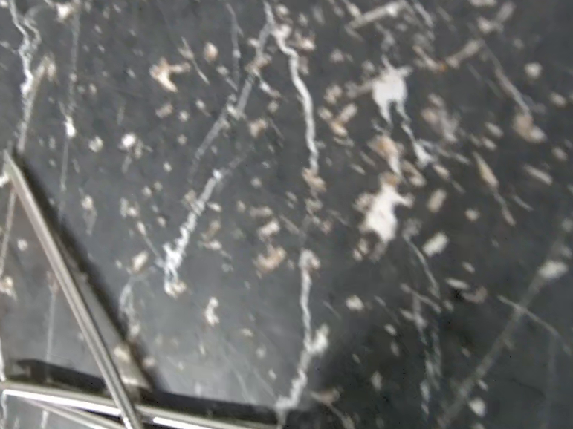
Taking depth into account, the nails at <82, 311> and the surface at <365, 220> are 2.6 in apart.
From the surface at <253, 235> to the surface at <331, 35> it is 1.6 in.
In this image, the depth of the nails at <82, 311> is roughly 4.6 in.
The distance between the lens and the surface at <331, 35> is 3.8 in.
